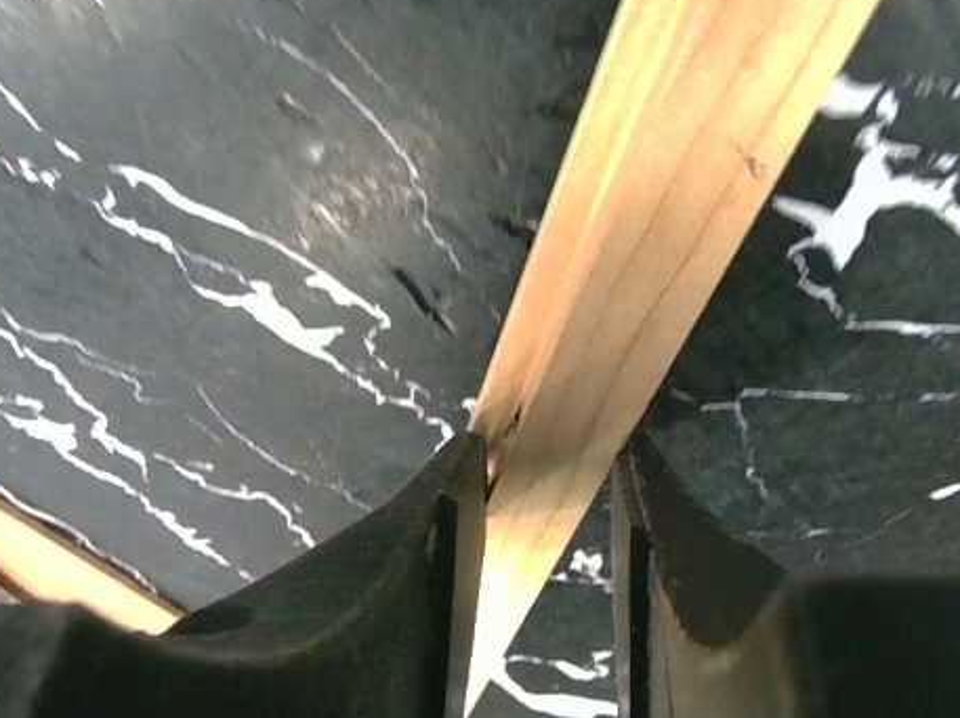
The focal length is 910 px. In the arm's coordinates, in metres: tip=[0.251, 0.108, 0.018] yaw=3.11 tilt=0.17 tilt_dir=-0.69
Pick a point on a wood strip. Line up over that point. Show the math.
Wood strip: at (713, 110)
Spot straight below the gripper: (546, 454)
Error right in the picture ~ 0.021 m
Error up in the picture ~ 0.066 m
Picture right, in the arm's axes = (cos(yaw), sin(yaw)) = (cos(3.11), sin(3.11)) = (-1.000, 0.032)
Picture up, in the arm's axes = (-sin(yaw), cos(yaw)) = (-0.032, -1.000)
Move = error right * picture right + error up * picture up = 0.021 * (-1.000, 0.032) + 0.066 * (-0.032, -1.000) = (-0.023, -0.065) m
Target = tip + move = (0.251, 0.108) + (-0.023, -0.065) = (0.228, 0.043) m
Length of the move = sqrt((-0.023)**2 + (-0.065)**2) = 0.069 m
Lined up before the move (within 0.02 m)? 0.069 >= 0.02, so no
